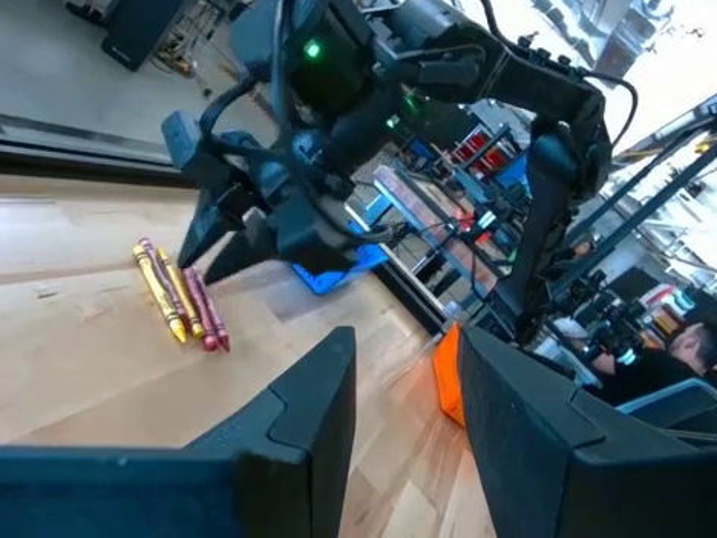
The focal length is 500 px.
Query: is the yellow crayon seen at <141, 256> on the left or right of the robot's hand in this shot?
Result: left
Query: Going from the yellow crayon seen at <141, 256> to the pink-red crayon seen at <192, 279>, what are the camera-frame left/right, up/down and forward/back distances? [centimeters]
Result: 3.1 centimetres right, 1.8 centimetres down, 2.3 centimetres forward
